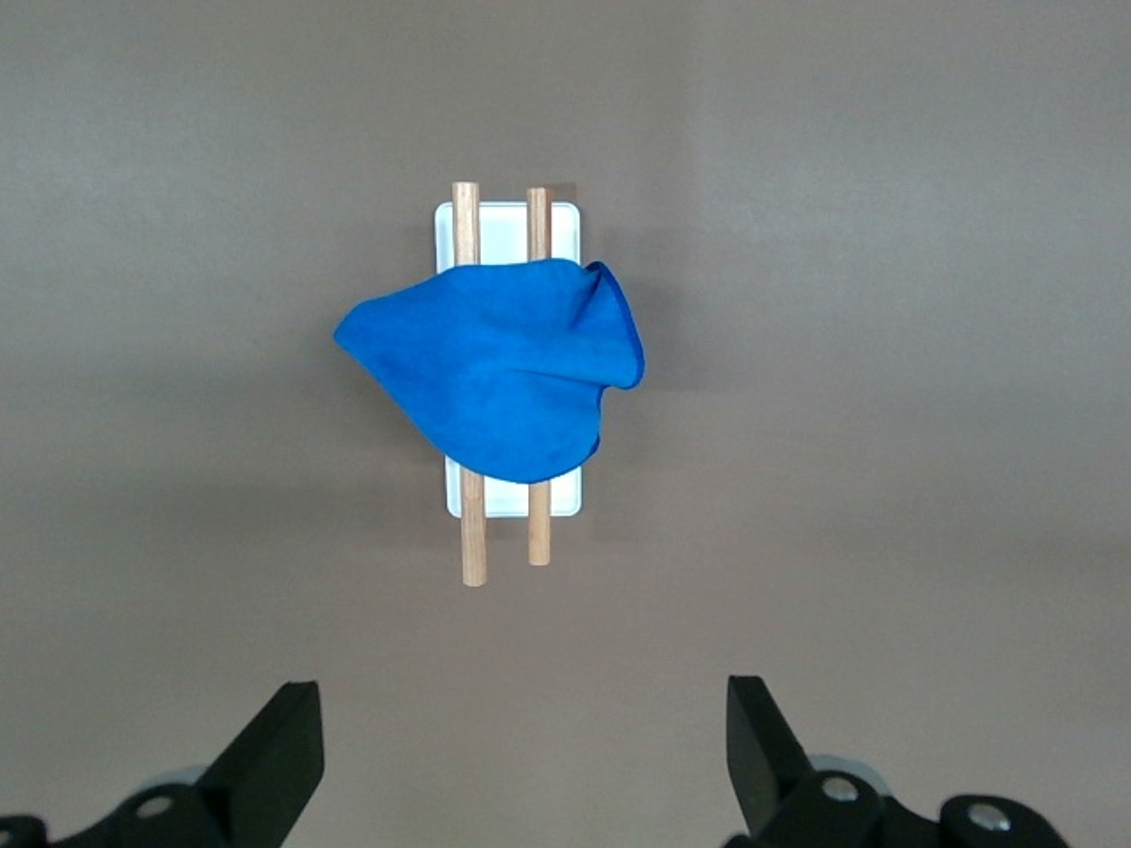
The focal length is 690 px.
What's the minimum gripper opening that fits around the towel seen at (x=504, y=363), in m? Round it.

0.15 m

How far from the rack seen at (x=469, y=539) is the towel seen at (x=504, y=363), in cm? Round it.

12 cm

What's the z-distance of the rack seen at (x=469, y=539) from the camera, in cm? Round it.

42 cm

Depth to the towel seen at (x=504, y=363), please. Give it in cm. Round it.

37 cm

